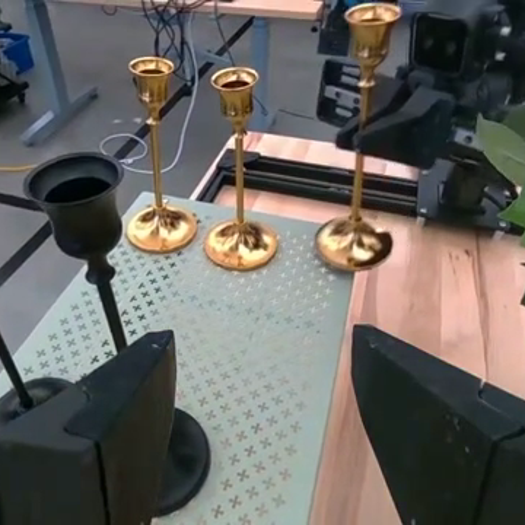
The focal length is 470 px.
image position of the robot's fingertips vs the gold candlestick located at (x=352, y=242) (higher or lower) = lower
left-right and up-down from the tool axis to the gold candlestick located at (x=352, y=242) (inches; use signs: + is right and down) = [3.9, 2.5]
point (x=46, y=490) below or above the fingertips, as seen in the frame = below
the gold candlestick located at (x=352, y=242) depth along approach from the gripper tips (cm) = 29.4
